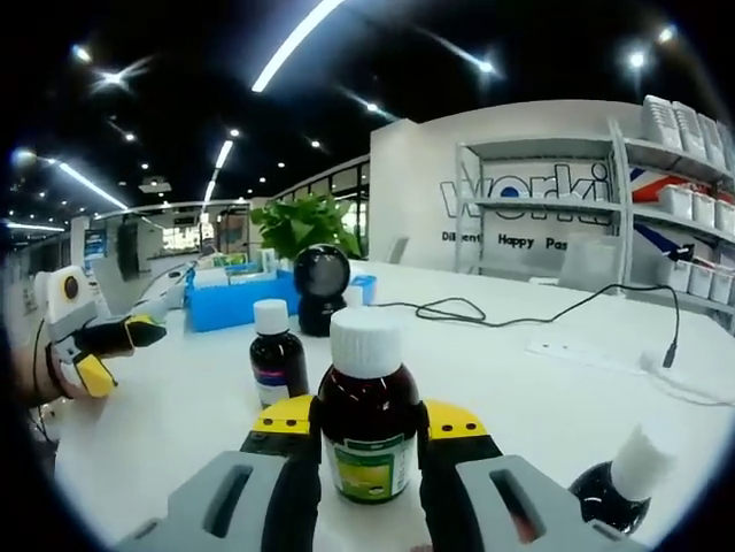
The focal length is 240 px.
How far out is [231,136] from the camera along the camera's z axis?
2.977 metres

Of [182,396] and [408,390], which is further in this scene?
[182,396]

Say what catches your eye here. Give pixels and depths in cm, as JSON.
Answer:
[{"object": "medicine bottle", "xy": [368, 428], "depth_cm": 8.3}]

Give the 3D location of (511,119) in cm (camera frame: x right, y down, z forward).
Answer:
(147.6, -181.4, 190.3)

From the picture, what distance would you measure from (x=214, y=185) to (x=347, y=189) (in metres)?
3.886

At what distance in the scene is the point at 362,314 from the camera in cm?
9.6

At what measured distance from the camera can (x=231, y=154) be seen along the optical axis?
12.283 feet

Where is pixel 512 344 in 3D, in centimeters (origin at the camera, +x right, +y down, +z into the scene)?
(19.7, 8.7, 30.7)

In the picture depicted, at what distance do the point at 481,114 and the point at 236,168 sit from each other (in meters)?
5.185

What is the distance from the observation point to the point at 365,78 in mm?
2077

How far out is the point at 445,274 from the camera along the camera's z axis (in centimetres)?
92.1

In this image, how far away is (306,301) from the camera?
36.6cm

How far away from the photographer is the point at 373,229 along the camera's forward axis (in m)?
3.503

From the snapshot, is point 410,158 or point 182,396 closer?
point 182,396

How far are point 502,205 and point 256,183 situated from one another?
6030mm

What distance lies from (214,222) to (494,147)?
637.5 centimetres

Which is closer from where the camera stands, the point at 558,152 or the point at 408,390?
the point at 408,390

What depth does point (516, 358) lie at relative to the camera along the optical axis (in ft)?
0.877
